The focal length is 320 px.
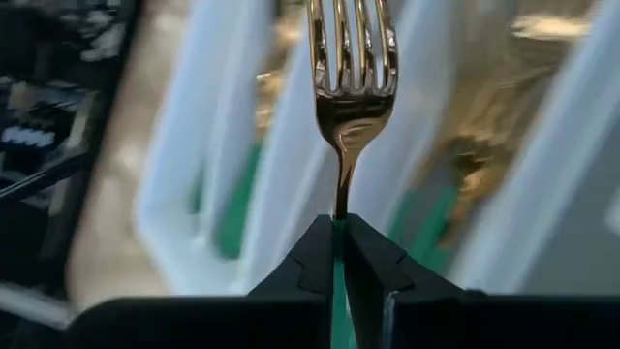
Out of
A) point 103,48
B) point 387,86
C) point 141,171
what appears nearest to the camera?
point 387,86

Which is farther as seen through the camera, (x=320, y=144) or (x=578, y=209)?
(x=320, y=144)

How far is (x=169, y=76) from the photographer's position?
0.39 metres

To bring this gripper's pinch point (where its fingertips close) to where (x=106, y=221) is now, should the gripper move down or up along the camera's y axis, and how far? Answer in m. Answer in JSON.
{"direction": "down", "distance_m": 0.054}

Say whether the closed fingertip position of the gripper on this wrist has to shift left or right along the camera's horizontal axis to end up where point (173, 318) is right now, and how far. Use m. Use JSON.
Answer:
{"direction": "left", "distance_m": 0.025}

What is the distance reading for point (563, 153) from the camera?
11.1 cm

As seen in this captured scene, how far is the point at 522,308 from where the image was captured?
34 mm

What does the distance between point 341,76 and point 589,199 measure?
0.10m

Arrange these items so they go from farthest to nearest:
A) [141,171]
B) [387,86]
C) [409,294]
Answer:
1. [141,171]
2. [387,86]
3. [409,294]

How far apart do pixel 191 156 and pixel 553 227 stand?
0.26 metres

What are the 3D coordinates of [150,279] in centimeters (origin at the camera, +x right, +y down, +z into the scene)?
(-17.7, 11.9, 35.0)

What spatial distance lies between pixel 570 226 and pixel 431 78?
0.08 meters

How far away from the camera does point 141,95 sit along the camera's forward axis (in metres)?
0.44

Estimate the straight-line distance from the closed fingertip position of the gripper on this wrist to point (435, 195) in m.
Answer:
0.06

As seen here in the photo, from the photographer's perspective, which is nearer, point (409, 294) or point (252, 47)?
point (409, 294)

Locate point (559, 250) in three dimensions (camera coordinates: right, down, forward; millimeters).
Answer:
(95, 29, 118)

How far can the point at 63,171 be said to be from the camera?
1.639ft

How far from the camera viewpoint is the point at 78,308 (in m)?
0.50

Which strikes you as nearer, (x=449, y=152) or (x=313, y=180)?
(x=449, y=152)

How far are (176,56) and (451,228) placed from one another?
1.207ft

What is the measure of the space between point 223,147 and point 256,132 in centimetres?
2.8

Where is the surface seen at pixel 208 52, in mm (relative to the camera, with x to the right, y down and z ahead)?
(-82, -98, 255)

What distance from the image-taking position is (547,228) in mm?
121

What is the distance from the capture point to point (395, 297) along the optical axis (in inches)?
2.18

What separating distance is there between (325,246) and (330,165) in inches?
4.90

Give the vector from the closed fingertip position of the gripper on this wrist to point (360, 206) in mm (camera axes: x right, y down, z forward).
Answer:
(15, -2, 50)

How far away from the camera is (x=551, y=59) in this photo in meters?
0.12
